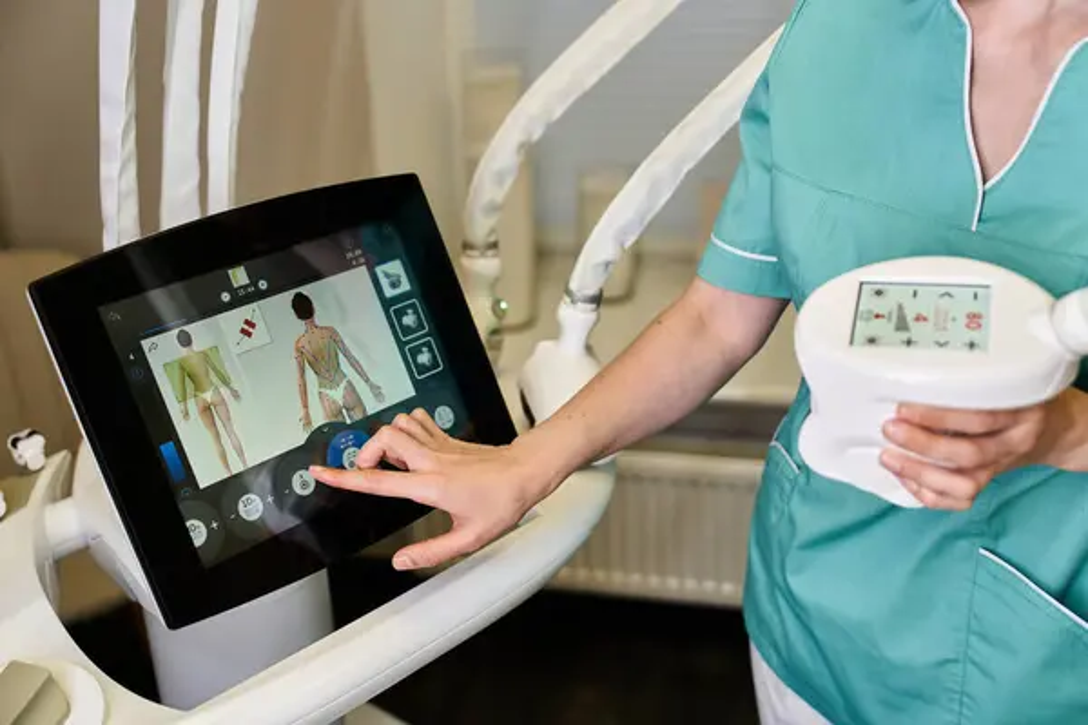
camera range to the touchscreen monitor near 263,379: 1.41m
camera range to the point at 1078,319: 1.11m
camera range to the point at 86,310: 1.32m
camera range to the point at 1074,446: 1.21m
